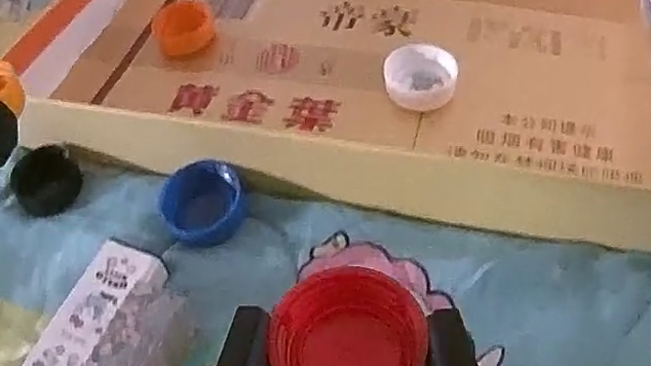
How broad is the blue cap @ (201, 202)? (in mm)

31 millimetres

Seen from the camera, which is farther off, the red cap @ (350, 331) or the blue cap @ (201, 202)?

the blue cap

